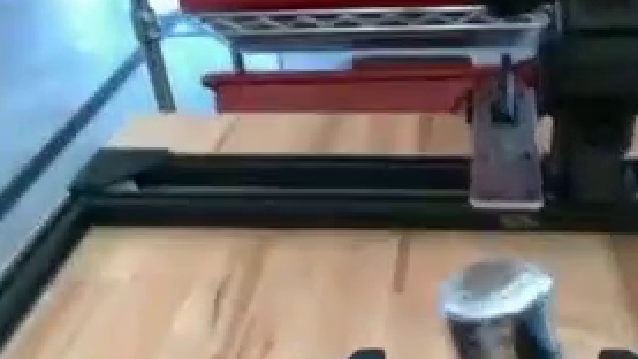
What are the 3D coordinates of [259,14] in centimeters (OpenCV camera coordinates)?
(-7.8, -22.9, 110.7)

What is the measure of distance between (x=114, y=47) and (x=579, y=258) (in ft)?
8.352

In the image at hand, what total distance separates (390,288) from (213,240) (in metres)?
0.136

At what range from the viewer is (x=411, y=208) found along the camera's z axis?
521mm

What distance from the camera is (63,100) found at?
248.1 centimetres

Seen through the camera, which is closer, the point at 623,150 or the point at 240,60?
the point at 623,150

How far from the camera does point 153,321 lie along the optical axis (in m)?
0.468

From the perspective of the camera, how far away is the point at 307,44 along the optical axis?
3.912 ft

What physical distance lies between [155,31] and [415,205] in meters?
0.684

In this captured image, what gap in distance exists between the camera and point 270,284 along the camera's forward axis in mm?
484

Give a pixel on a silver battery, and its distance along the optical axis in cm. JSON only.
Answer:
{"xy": [500, 357], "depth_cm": 9.6}

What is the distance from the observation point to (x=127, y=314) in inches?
18.69

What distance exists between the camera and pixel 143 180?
58.9cm

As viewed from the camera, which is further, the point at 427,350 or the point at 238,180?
the point at 238,180

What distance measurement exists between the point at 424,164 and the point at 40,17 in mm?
2896

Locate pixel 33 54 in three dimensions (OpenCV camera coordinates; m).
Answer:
(-0.975, -0.425, 2.828)

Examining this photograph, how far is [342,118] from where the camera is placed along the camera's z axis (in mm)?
673

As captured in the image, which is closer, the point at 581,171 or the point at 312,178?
the point at 581,171
